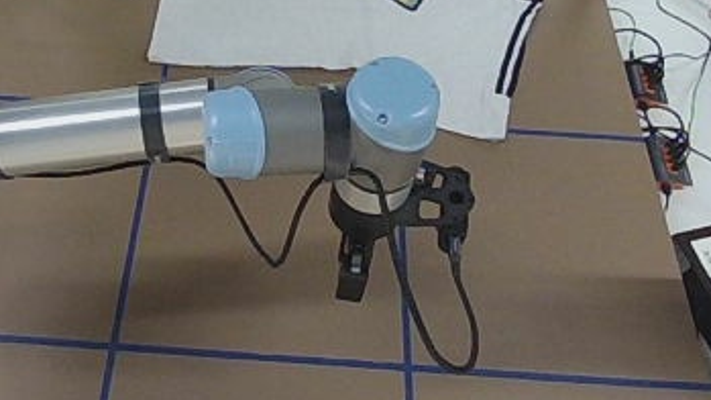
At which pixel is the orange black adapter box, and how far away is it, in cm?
(644, 76), 138.3 cm
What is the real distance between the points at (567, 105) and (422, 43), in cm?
26.3
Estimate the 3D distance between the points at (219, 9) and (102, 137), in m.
0.699
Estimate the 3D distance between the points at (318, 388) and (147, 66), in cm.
61.4
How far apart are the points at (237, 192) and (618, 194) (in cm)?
58.7
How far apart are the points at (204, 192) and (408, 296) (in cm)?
34.1
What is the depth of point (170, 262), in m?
1.094
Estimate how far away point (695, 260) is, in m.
1.140
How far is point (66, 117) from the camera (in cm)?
72.7
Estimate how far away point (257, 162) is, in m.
0.613
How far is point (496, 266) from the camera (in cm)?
109.1
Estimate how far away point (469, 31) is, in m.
1.350
